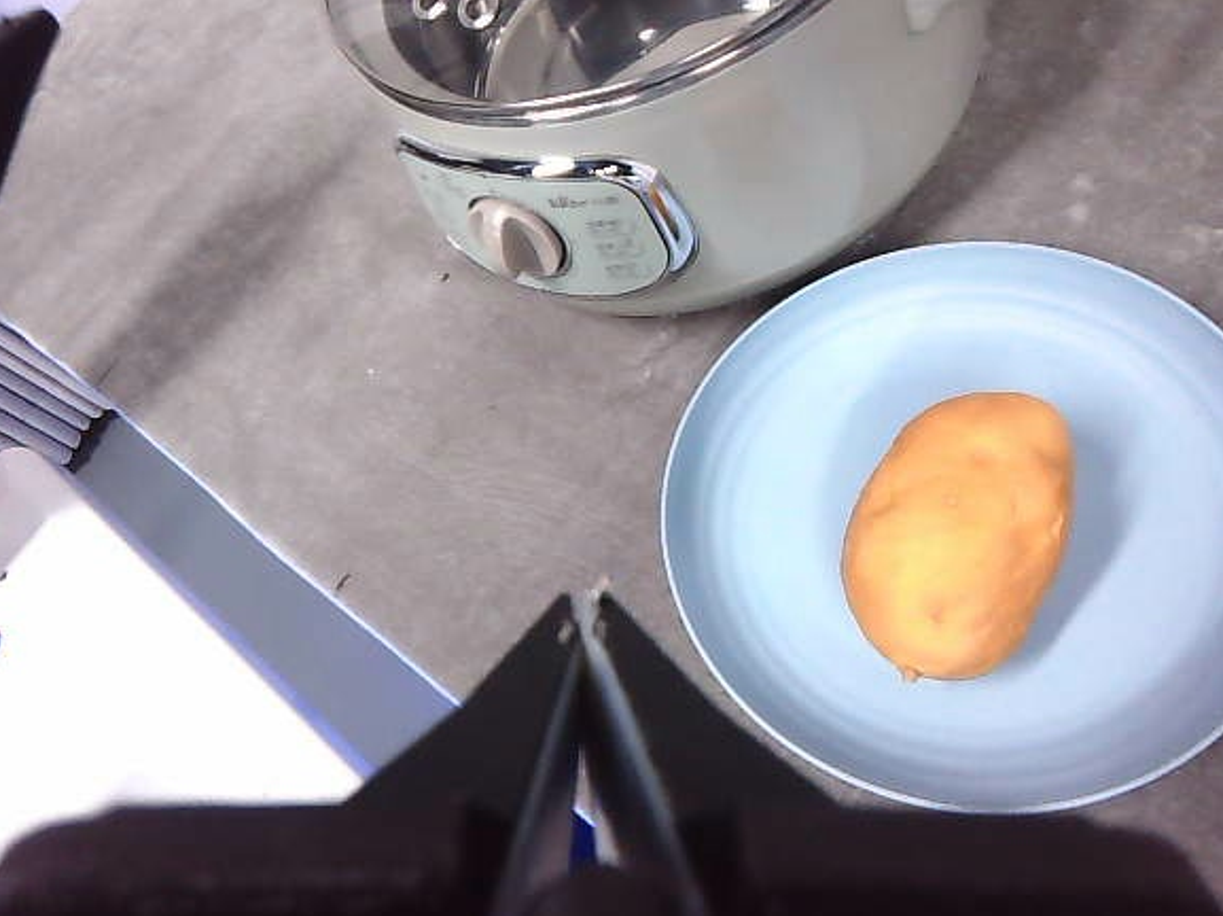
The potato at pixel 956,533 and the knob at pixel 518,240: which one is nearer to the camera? The potato is closest.
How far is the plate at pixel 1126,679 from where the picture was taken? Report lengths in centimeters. It's 29.6 centimeters away.
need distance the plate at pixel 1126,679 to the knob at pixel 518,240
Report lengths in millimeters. They're about 246 millimeters apart.
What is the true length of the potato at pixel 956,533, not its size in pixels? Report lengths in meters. That's around 0.092 meters.
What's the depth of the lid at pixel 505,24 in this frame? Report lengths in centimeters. It's roughly 43.4 centimeters from the lens.
